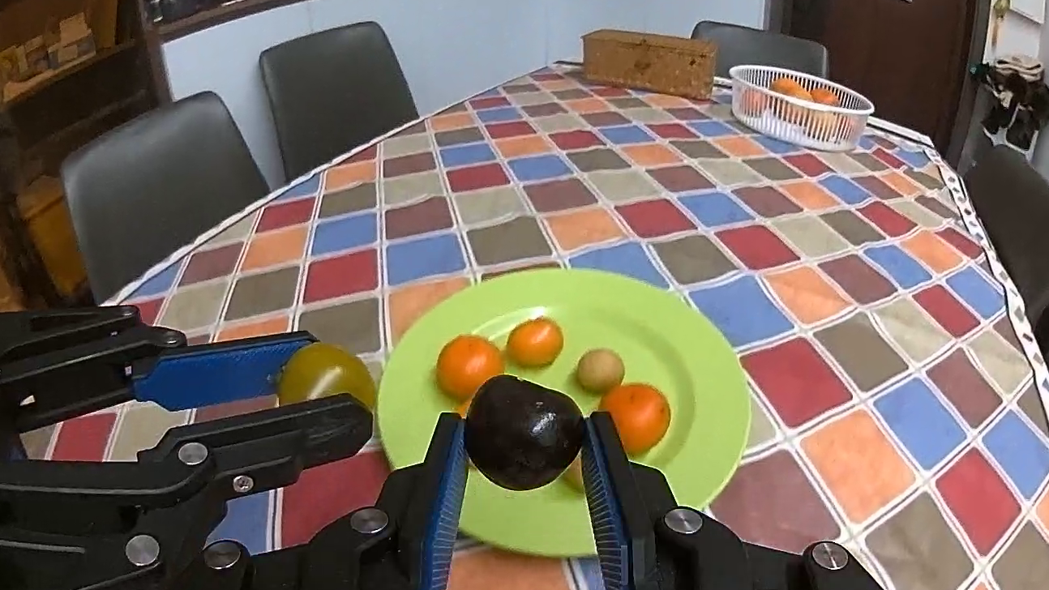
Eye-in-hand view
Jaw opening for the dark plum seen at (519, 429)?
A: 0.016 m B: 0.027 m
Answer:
B
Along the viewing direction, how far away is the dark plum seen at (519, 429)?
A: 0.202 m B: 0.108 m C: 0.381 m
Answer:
B
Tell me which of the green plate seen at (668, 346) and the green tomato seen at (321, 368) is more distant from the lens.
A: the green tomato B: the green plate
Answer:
B
